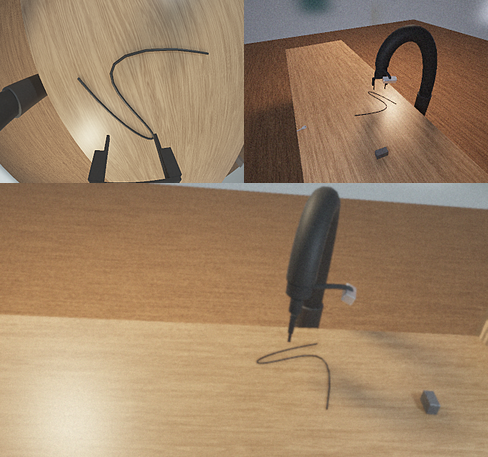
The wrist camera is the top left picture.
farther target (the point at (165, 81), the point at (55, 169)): the point at (55, 169)
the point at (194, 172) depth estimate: 35 cm
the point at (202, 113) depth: 25 cm
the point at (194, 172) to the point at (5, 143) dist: 286 cm
